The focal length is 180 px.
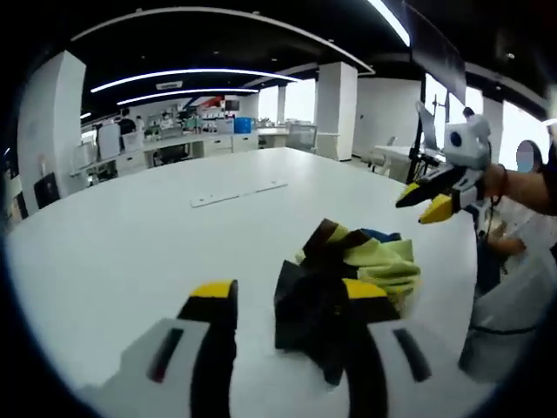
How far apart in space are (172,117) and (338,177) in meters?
6.453

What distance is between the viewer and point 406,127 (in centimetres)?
369.7

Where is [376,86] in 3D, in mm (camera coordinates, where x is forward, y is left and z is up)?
(3926, -2556, 3345)

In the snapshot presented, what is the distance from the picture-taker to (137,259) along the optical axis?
233mm

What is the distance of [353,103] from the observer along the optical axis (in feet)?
13.329

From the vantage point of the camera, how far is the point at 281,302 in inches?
6.58

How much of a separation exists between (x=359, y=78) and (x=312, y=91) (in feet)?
5.192

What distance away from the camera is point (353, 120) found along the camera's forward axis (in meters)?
4.287

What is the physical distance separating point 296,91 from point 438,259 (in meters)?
6.662

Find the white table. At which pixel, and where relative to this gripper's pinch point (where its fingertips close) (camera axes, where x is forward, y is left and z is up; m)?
(130, 235), offset (0.165, 0.335, -0.016)

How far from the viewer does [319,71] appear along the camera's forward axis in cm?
388.5

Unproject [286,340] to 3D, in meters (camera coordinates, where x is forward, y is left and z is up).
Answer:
(0.144, -0.001, -0.133)

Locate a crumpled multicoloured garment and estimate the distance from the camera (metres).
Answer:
(381, 259), 0.173 metres

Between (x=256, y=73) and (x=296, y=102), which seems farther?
(x=296, y=102)

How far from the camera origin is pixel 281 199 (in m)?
0.476

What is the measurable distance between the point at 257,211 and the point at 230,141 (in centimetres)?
219.5

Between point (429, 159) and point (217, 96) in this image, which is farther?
point (217, 96)

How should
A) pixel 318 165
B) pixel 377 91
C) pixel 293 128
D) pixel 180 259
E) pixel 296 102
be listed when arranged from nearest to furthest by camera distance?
1. pixel 180 259
2. pixel 318 165
3. pixel 293 128
4. pixel 377 91
5. pixel 296 102

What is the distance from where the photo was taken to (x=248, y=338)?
6.20 inches
